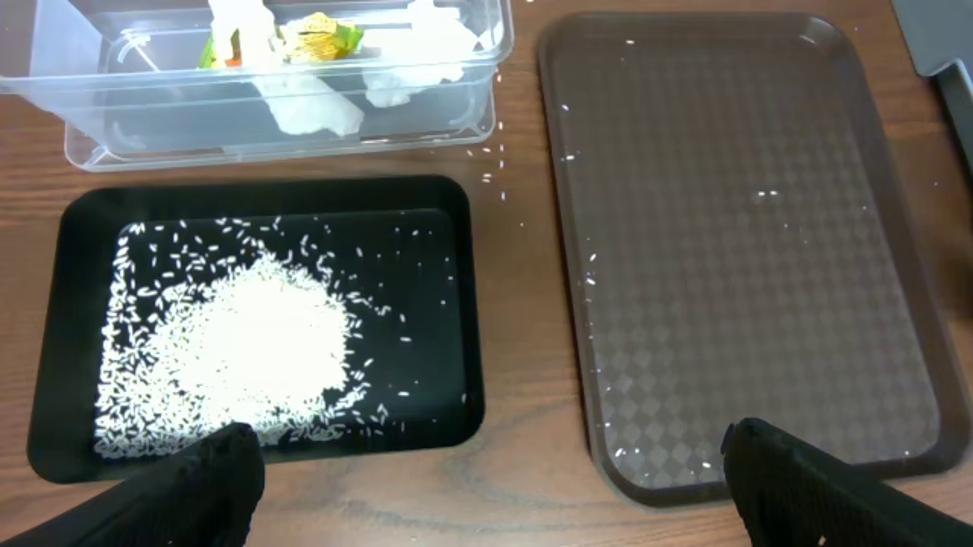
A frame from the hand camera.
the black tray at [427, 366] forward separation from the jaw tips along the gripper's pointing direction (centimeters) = 22
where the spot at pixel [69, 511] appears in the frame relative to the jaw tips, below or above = below
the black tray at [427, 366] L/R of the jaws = left
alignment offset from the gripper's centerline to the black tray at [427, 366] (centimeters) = 4 to the left and 14 down
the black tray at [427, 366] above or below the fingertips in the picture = above
